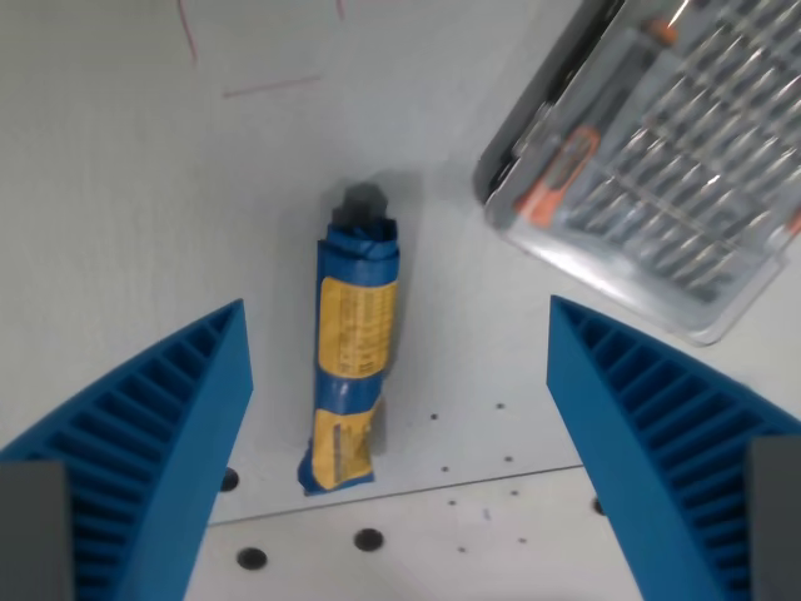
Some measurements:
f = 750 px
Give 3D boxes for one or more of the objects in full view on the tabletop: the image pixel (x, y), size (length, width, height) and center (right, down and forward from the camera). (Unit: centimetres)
1. blue and yellow tube: [357, 266]; [14.6, 3.7, 3.5]; [-2.6, 2.8, 37.1] cm

